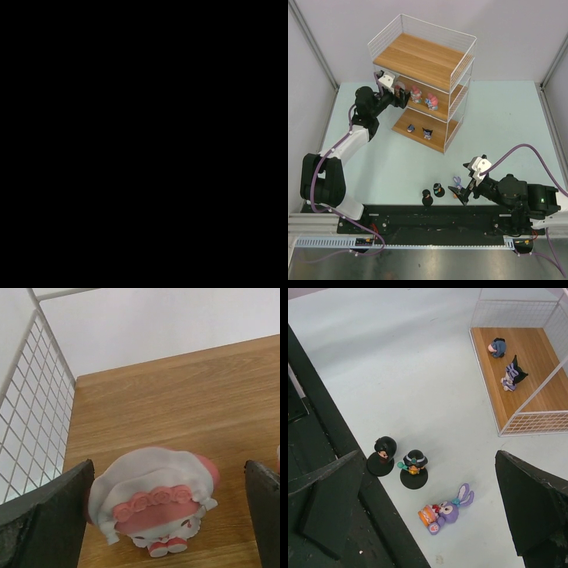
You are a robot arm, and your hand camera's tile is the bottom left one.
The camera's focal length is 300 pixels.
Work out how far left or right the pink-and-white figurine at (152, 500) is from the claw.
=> 0.5 cm left
